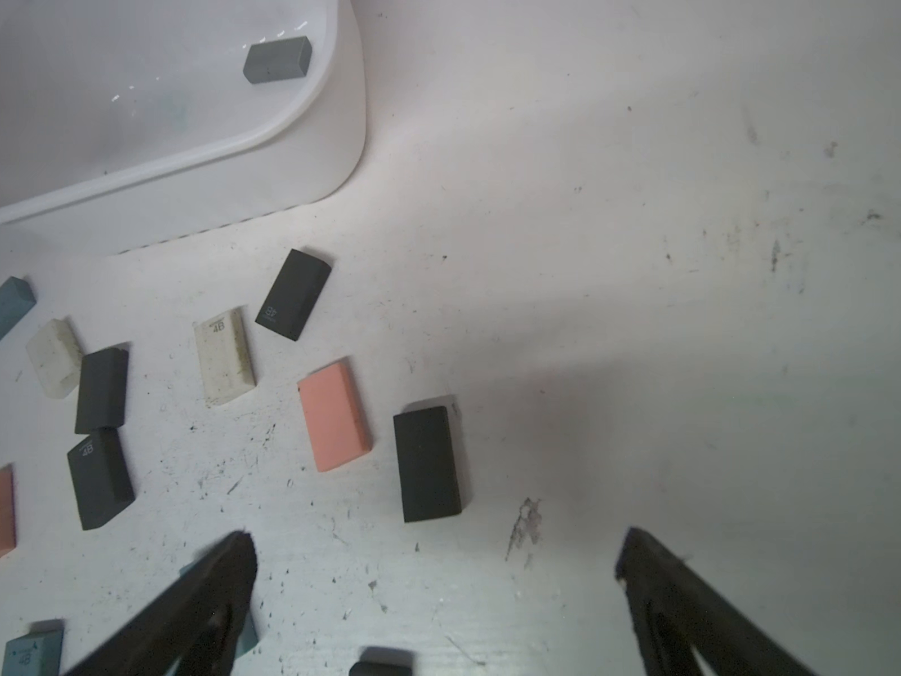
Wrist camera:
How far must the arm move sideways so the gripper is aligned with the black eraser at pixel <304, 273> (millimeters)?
Left 75 millimeters.

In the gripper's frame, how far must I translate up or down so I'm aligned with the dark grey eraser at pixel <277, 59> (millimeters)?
Up 129 millimeters.

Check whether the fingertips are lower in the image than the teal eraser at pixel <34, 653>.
No.

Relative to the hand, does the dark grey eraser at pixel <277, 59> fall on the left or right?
Left.

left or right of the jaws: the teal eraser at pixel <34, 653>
Left.

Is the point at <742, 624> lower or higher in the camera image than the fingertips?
Lower.

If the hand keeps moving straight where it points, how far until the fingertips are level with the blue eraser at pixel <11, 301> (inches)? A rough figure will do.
7 inches.

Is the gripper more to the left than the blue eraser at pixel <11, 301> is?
No.

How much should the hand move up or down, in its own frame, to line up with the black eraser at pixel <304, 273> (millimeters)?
Up 21 millimeters.

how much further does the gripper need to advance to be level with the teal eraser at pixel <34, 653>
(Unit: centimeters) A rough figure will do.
4 centimeters.

